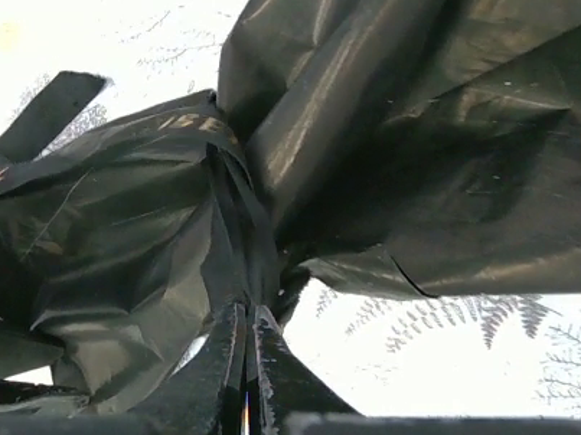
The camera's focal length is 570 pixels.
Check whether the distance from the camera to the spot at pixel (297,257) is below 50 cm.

Yes

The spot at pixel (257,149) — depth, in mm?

196 mm or so.

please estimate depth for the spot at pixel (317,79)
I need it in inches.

Its depth is about 7.2 in.

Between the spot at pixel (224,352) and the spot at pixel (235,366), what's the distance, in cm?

Estimated: 0.7 cm.

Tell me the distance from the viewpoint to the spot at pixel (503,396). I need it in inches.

The spot at pixel (503,396) sits about 10.5 in away.

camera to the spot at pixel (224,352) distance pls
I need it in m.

It's roughly 0.105 m from the lens.

